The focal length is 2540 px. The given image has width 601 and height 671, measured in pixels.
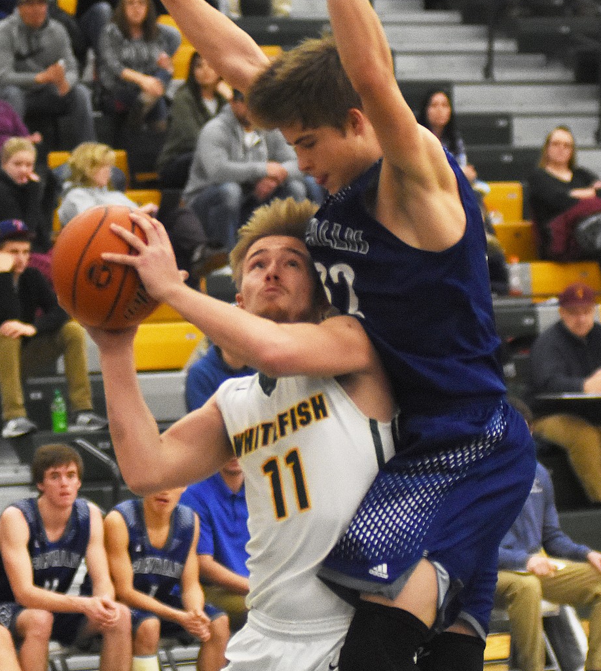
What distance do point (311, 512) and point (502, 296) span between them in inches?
422

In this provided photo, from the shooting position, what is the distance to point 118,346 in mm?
4475

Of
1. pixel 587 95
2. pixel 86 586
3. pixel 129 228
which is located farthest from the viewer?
pixel 587 95

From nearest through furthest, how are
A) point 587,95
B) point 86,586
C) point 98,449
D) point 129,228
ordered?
point 129,228
point 86,586
point 98,449
point 587,95

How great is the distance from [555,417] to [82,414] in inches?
100

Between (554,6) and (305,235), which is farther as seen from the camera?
(554,6)

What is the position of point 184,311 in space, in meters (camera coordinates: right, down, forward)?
(-0.19, -0.04, 4.20)

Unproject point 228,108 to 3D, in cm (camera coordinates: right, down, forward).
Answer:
(-41, -130, 1461)

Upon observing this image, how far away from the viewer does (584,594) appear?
35.6ft

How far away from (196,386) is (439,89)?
7.51m

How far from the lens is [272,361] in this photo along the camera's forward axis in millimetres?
4218

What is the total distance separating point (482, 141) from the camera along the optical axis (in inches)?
741

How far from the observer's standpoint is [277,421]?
459cm

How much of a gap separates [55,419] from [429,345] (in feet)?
26.1

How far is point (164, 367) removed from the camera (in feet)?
44.2

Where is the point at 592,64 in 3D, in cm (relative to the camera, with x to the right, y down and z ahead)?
(241, -224, 2094)

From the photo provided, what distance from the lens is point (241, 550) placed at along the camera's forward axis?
1042 centimetres

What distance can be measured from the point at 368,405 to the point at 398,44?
15.8 metres

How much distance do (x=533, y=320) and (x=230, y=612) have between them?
16.4 ft

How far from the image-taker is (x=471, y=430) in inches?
174

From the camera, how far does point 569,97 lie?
805 inches

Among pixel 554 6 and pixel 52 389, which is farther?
pixel 554 6

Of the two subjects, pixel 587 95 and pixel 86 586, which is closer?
pixel 86 586
